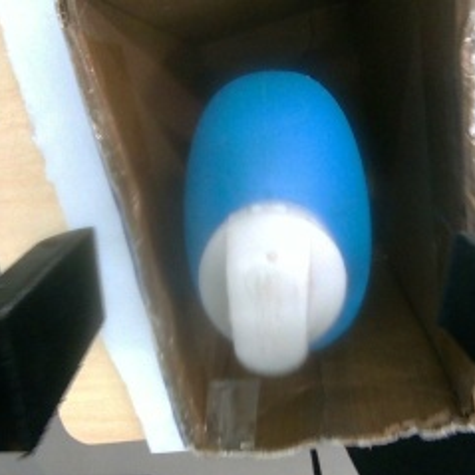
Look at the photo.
(1) What's the distance to the blue bottle at (277,193) from the camera position (millimeters)?
Solution: From the viewpoint of this photo, the blue bottle at (277,193) is 103 mm away.
(2) Width of the blue bottle at (277,193) greater than 70 mm? Reply YES or NO.
Solution: NO
